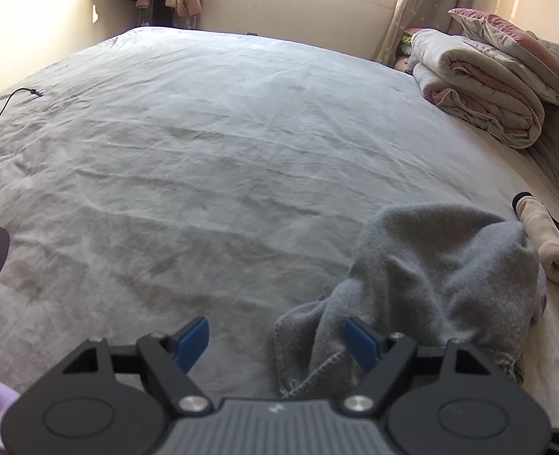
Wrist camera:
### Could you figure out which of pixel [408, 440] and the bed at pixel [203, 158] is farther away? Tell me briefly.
The farther one is the bed at pixel [203, 158].

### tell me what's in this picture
a dark gripper with blue tips reaches over a large grey-covered surface like a bed, with a crumpled grey cloth near it and folded bedding in the far right corner.

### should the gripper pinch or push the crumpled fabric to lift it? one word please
pinch

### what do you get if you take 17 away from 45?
45 minus 17 is 28.

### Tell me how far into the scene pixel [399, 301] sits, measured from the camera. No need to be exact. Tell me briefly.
Around 7 in.

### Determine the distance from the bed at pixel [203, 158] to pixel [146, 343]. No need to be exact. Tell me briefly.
It comes to 11 in.

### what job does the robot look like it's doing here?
probably tidying or folding fabric

